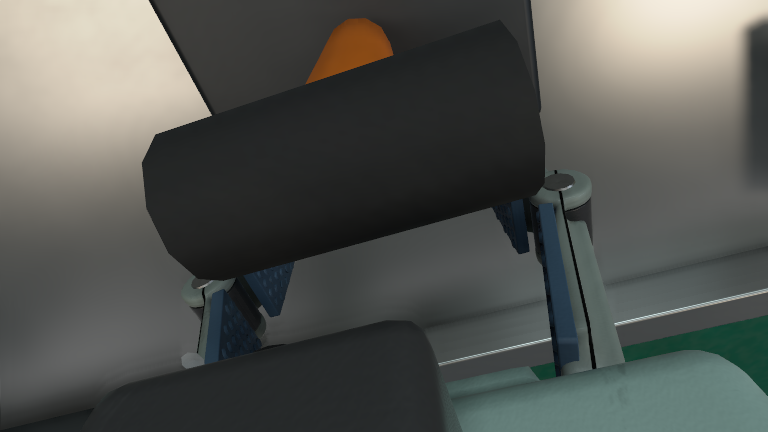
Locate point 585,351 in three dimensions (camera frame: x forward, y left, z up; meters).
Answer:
(0.073, -0.036, -0.024)

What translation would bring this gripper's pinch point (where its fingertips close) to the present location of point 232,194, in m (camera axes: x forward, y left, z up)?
(-0.110, 0.021, -0.012)

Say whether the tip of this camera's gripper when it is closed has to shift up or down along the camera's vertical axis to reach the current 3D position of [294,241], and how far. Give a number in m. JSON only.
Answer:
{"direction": "down", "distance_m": 0.020}

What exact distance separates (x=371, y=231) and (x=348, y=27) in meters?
0.095

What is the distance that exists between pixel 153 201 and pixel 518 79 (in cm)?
5.7

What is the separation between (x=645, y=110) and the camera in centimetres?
25.7

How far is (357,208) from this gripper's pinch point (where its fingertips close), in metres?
0.110

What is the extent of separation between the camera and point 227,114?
6.7 cm

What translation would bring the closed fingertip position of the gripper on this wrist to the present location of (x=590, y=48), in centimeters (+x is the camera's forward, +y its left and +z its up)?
(6.5, -12.3, 8.3)

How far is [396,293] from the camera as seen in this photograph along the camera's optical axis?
333 millimetres

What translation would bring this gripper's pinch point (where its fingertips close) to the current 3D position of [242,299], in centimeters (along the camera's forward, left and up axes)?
(-4.7, 4.2, -4.1)

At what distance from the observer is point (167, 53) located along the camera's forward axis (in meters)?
0.230

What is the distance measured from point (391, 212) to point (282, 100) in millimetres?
25

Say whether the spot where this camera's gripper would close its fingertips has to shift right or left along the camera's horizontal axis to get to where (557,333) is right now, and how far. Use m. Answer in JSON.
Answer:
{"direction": "right", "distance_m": 0.033}

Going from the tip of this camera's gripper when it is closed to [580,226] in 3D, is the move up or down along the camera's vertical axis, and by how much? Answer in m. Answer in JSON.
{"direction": "down", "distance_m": 0.018}

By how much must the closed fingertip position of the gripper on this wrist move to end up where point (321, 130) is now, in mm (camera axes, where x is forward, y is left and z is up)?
(-112, 7, -3)

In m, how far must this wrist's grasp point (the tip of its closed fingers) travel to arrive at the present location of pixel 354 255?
0.148

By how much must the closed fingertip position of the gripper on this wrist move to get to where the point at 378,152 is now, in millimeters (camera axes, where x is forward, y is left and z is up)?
(-113, -1, -6)

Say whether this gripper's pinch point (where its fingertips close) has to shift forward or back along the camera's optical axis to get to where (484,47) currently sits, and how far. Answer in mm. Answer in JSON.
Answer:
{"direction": "back", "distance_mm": 113}

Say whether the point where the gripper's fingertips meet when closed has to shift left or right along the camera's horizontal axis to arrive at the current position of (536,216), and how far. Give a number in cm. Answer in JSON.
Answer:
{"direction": "right", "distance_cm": 4.1}
